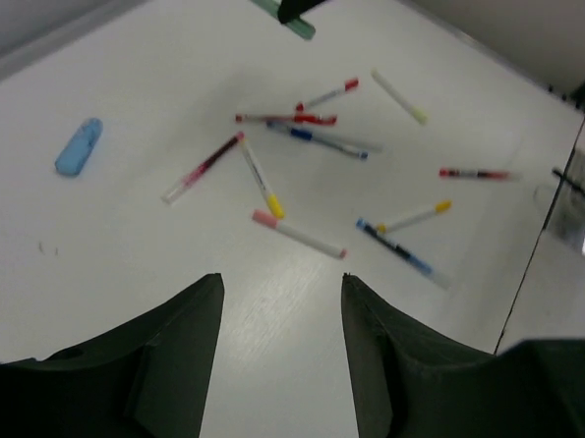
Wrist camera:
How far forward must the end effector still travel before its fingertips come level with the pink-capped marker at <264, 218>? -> approx. 0.238 metres
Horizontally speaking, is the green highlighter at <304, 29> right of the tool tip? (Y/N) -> Y
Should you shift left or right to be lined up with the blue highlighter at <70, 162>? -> left
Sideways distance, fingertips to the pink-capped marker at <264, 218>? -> left 0.029 metres
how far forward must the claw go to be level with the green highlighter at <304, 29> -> approx. 0.343 metres
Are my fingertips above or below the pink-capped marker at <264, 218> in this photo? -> below
